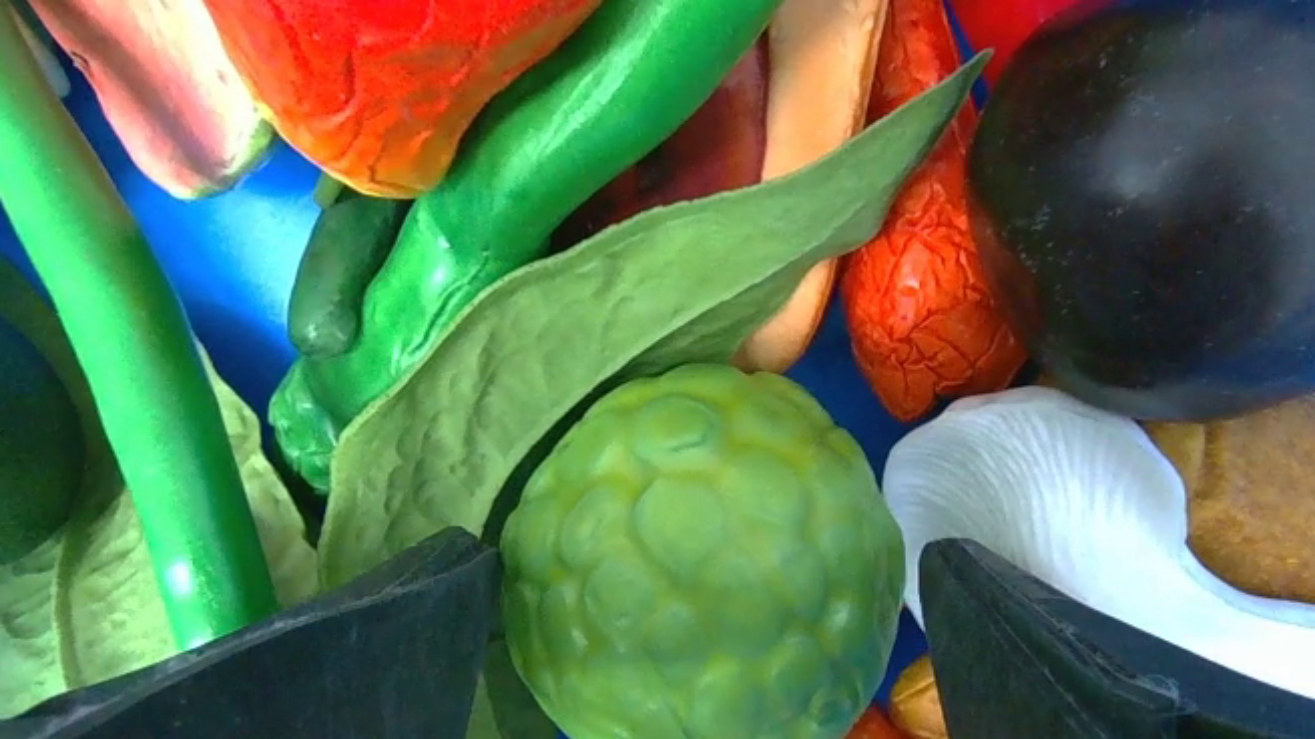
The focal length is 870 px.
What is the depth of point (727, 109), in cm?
13.2
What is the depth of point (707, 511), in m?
0.127
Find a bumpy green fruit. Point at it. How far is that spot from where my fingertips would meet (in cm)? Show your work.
Where the fingertips would meet: pixel (705, 544), depth: about 14.9 cm
Bumpy green fruit: pixel (699, 537), depth: about 12.6 cm
Ahead = object depth - fingertip depth = 12.6 - 14.9 = -2.3 cm
Right of the fingertips: about 0.0 cm
Down from the fingertips: about -0.4 cm
Distance = sqrt(ahead^2 + right^2 + down^2) = sqrt((-2.3)^2 + 0.0^2 + (-0.4)^2) = 2.3 cm
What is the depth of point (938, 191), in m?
0.147
